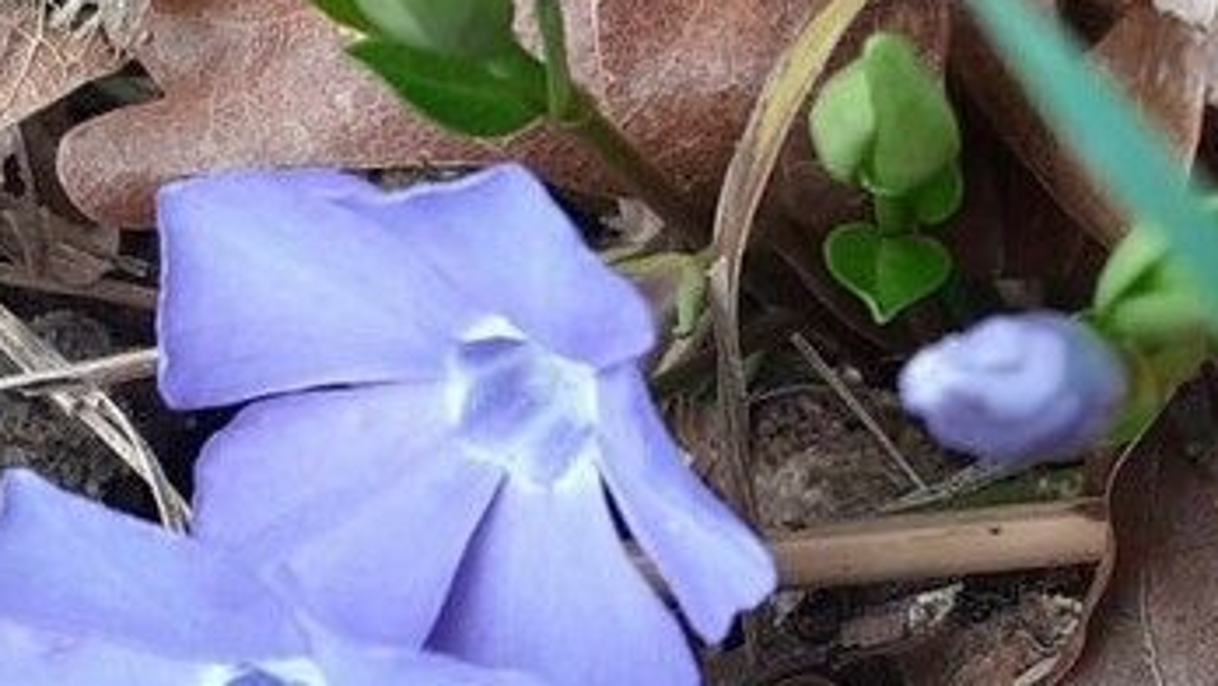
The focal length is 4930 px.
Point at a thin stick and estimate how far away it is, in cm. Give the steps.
Pixel: (943, 547)
Opposite edges: (775, 561), (1107, 530)
Apparent size = √((1107 − 775)² + (561 − 530)²) = 333 px
Real size ≈ 1.4 cm
Distance from the camera = focal length × real size ÷ apparent size = 4930 × 1.4 ÷ 333 = 20.7 cm
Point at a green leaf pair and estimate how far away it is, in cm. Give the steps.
Pixel: (894, 173)
Opposite edges: (883, 36), (897, 316)
Apparent size = √((897 − 883)² + (316 − 36)²) = 280 px
Real size ≈ 1.1 cm
Distance from the camera = focal length × real size ÷ apparent size = 4930 × 1.1 ÷ 280 = 19.4 cm
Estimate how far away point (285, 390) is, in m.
0.192
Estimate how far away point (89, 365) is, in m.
0.214
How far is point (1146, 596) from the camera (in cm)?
20.0
